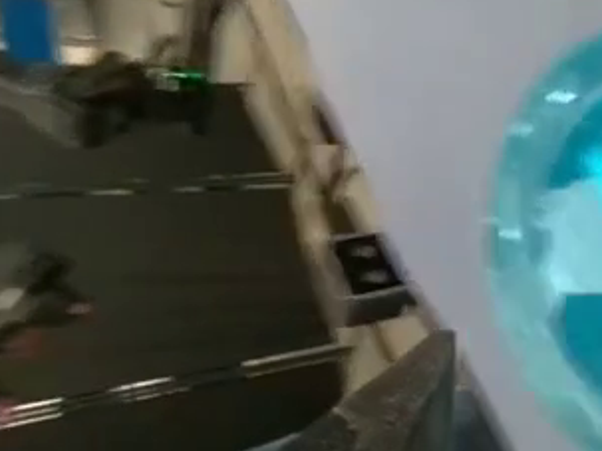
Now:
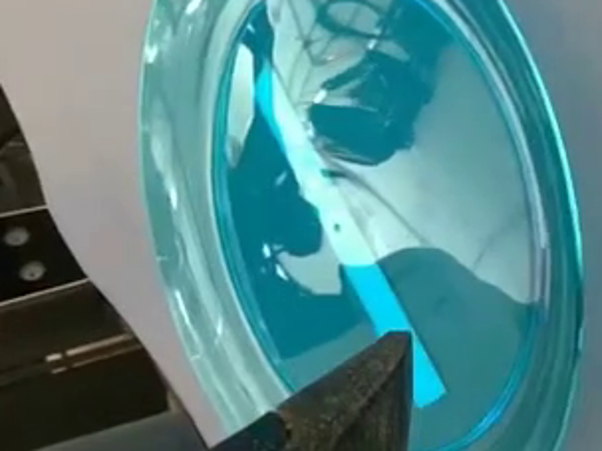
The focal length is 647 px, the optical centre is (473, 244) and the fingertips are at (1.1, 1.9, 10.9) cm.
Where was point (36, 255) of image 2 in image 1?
[381, 264]
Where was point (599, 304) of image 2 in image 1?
out of view
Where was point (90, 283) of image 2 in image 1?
[410, 287]
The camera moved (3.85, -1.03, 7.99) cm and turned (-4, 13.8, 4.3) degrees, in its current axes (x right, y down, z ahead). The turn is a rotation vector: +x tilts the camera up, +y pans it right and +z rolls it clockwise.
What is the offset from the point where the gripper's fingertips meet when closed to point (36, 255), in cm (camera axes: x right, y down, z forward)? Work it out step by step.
Match in image 1: (381, 264)
Lens distortion: small
Without the rotation = (381, 264) rotated by (4, -13.8, -4.3) degrees = (213, 232)
Shift in x = 213 − 36 = 177 px
Pixels from centre = 213 − 473 = -260 px
Depth = (focal length × move right − pixels from centre × move ahead) / shift = (647 × 3.85 − (-260) × 7.99) / 177 = (2490.95 − (-2077.4)) / 177 = 4568.35 / 177 = 25.8 cm
Right of the camera ≈ -17.6 cm
Down from the camera ≈ 0.4 cm
From the fingertips = (right, down, depth) − fingertips = (-17.6, 0.4, 25.8) − (1.1, 1.9, 10.9) = (-18.7, -1.5, 14.9) cm
Between the fingers? no
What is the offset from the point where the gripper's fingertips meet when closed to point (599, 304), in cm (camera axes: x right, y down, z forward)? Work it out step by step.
Match in image 1: out of view, so can't triangulate
Estimated depth ≈ 11.6 cm
Right of the camera = (x − centre x) × depth / focal length = (599 − 473) × 11.6 / 647 = 2.3 cm
Down from the camera = (y − centre y) × depth / focal length = (304 − 244) × 11.6 / 647 = 1.1 cm
From the fingertips = (right, down, depth) − fingertips = (2.3, 1.1, 11.6) − (1.1, 1.9, 10.9) = (1.2, -0.8, 0.7) cm
Between the fingers? maybe
